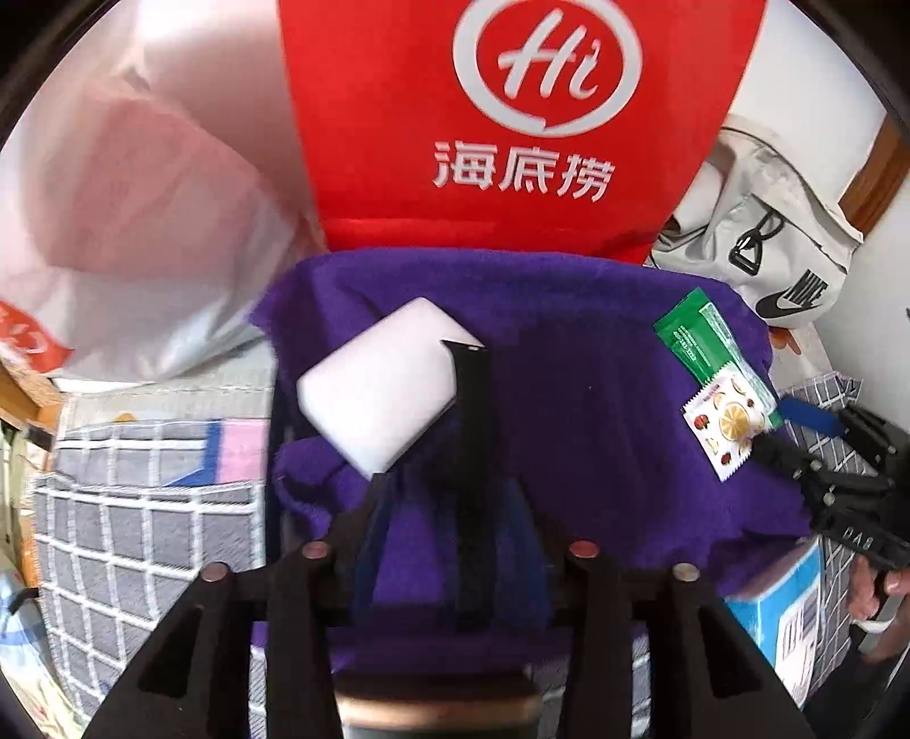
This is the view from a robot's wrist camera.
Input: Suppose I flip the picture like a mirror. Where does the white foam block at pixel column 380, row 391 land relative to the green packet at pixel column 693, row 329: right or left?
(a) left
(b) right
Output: (b)
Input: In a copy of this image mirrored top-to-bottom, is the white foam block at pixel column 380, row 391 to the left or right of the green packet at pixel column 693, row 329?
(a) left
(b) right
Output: (a)
